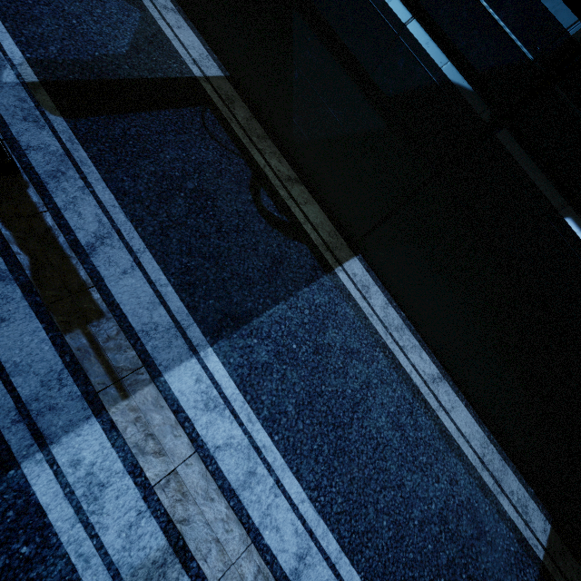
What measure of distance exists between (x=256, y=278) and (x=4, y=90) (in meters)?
4.67

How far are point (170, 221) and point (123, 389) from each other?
8.47 ft

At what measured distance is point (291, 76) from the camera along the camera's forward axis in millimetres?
5512

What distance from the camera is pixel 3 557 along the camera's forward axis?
268 centimetres

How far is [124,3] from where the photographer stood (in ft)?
20.1

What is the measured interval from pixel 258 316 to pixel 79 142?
12.8ft

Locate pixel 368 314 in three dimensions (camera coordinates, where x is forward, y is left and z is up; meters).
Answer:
(5.63, -1.51, -0.47)

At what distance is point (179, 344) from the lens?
401 centimetres

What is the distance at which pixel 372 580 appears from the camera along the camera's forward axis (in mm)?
3885

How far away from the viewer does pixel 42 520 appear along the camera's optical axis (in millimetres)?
2865

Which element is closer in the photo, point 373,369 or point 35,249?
point 35,249

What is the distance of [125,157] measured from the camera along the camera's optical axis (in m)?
4.76

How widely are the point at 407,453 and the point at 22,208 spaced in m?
6.73

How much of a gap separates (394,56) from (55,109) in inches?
203

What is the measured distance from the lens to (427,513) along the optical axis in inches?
180

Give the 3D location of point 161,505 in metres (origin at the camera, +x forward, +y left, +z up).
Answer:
(3.30, 1.47, -2.44)

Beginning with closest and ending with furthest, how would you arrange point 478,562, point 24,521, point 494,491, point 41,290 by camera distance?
point 24,521 < point 41,290 < point 478,562 < point 494,491

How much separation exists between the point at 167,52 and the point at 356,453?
8.49 m

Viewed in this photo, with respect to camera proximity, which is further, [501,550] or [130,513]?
[501,550]

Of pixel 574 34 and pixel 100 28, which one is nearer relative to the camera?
pixel 574 34

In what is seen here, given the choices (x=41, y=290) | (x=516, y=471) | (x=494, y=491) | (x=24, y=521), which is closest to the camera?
(x=24, y=521)

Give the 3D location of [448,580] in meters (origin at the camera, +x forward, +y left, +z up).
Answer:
(4.31, -2.35, -4.30)

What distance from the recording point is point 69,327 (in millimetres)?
3543
